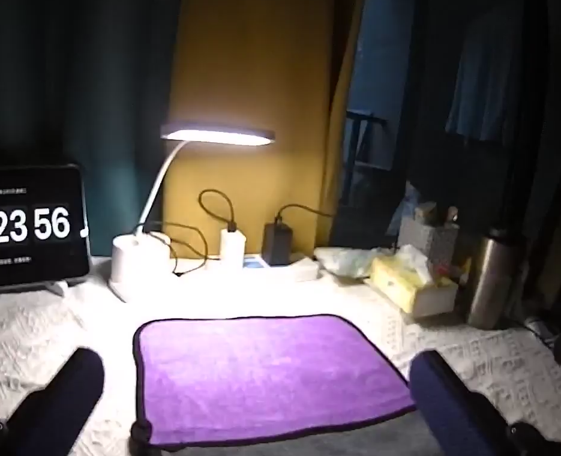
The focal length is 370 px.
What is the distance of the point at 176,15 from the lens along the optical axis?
0.504 m

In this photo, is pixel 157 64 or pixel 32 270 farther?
pixel 157 64

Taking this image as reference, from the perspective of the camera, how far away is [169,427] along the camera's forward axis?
284 mm

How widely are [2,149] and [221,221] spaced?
1.322 ft

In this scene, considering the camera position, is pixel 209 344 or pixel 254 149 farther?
pixel 254 149

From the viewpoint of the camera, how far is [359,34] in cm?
54.7

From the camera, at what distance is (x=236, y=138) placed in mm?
447

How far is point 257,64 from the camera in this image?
1.788ft

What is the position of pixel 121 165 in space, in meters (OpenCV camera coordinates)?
(-0.257, -0.104, 0.554)

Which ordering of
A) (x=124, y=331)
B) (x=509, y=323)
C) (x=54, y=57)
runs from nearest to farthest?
(x=124, y=331)
(x=54, y=57)
(x=509, y=323)

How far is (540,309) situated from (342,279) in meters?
0.419

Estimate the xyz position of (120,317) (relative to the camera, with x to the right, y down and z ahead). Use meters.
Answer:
(-0.211, 0.117, 0.445)

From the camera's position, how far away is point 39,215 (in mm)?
470

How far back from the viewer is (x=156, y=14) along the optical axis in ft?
1.627

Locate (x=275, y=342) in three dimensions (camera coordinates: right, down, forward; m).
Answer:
(-0.005, 0.145, 0.451)

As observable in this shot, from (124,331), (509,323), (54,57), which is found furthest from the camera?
(509,323)

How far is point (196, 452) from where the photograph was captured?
0.840 feet

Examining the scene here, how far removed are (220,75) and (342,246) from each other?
43.3 cm

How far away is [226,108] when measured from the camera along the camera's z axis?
1.861 ft

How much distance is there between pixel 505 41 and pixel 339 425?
1984mm

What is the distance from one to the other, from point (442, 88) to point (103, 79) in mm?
2104

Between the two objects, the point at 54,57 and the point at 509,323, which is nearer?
the point at 54,57

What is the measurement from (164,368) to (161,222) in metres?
0.311
